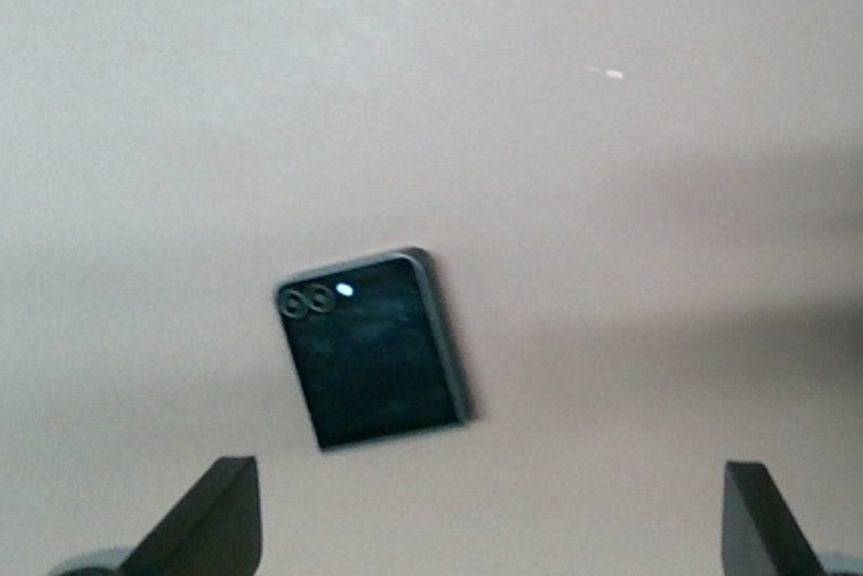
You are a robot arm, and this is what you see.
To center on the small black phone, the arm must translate left.
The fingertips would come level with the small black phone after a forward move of 18.8 centimetres.
